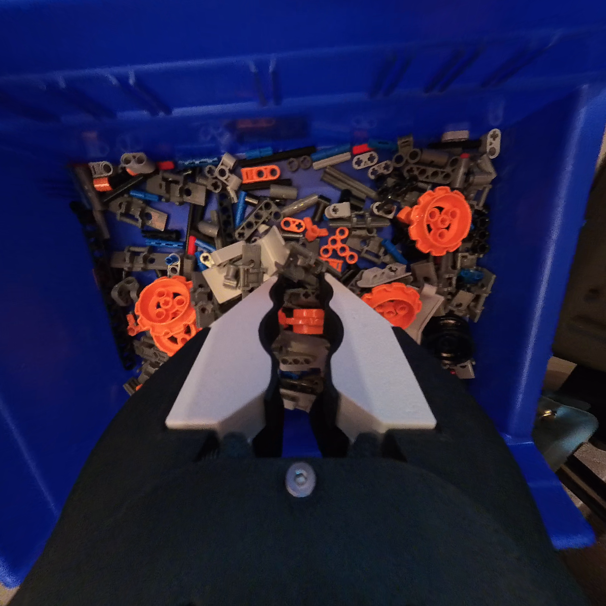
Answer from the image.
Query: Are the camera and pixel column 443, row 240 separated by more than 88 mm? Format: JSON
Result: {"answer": true}
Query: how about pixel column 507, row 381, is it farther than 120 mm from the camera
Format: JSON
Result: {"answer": true}
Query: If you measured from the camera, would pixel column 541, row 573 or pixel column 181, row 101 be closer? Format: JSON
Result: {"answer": "pixel column 541, row 573"}
